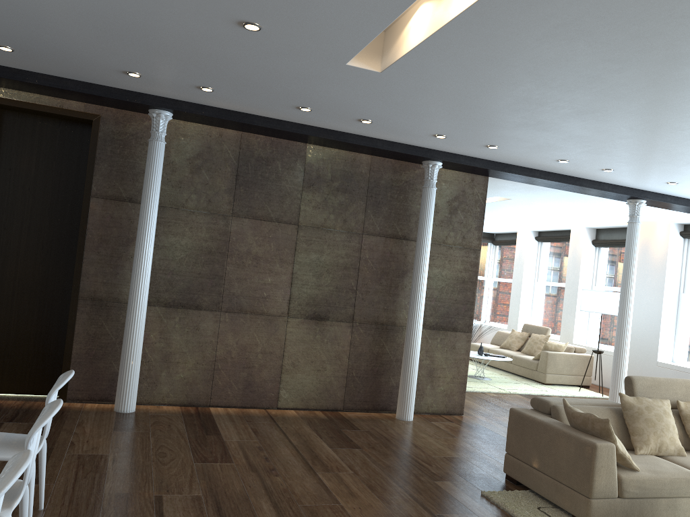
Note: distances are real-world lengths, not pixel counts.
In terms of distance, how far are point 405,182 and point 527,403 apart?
3.82 meters

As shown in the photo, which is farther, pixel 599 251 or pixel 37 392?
pixel 599 251

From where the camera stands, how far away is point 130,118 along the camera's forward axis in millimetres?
5919

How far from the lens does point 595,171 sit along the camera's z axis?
675 cm

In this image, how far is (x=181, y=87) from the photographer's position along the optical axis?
17.1 ft

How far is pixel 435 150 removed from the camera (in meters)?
6.54

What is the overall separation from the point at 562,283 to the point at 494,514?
9547 millimetres

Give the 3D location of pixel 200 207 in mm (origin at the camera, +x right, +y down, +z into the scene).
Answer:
(-1487, -524, 6149)

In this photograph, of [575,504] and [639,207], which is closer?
[575,504]

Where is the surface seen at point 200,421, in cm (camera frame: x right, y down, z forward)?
(-137, 154, 565)

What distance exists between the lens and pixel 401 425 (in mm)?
6374

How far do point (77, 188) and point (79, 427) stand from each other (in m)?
2.38

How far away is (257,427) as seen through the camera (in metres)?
5.63

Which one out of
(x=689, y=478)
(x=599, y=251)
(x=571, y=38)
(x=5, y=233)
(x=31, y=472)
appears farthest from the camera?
(x=599, y=251)

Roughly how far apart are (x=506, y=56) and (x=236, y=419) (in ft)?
13.5

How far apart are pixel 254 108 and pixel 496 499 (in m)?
3.96

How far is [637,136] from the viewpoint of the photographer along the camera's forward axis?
5.15 m

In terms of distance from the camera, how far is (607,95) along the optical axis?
4234 millimetres

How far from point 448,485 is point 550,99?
3.03 meters

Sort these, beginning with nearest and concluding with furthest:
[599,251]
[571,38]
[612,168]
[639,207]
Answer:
[571,38]
[612,168]
[639,207]
[599,251]

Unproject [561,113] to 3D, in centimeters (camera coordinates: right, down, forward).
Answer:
(172, -115, 475)

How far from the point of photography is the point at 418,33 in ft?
12.2
